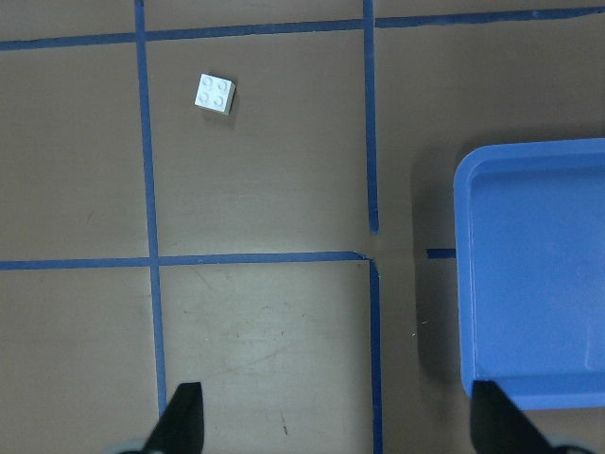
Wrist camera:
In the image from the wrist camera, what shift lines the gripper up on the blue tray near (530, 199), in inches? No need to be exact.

Right 9 inches, then up 2 inches

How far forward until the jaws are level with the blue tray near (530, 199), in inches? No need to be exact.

12 inches

